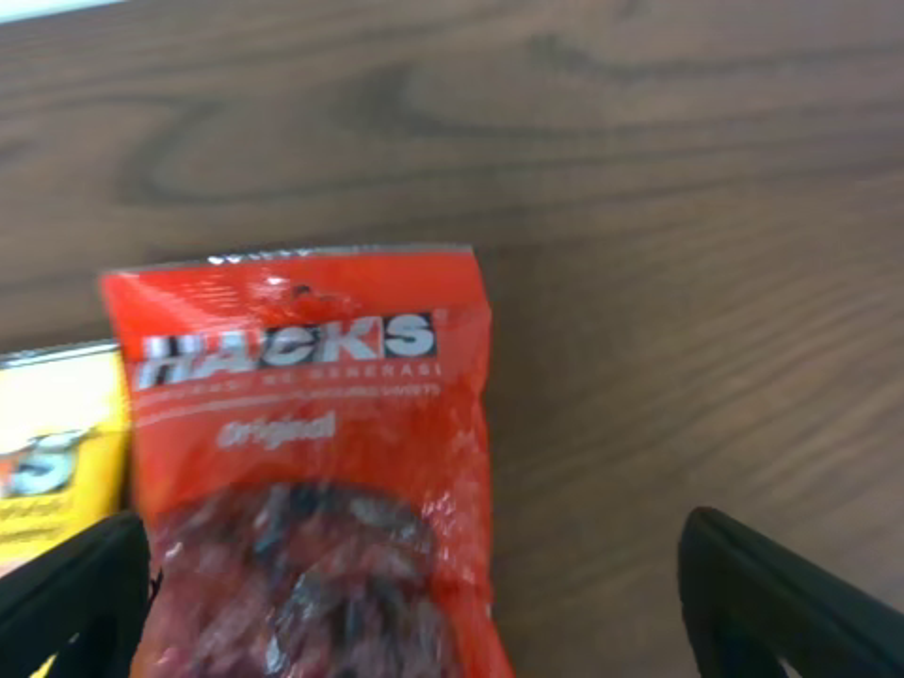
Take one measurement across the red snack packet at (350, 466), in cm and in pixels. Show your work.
True size ≈ 9.5 cm
Edge pixels: (135, 480), (486, 458)
Size in the image = √((486 − 135)² + (480 − 458)²) = 352 px
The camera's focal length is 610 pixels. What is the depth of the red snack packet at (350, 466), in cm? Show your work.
Depth = focal length × true size ÷ size in the image = 610 × 9.5 ÷ 352 = 16.5 cm
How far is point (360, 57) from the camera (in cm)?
24.8
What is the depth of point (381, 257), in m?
0.195
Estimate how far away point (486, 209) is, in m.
0.224
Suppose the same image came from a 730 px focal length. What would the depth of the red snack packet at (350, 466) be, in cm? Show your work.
Depth = focal length × true size ÷ size in the image = 730 × 9.5 ÷ 352 = 19.7 cm
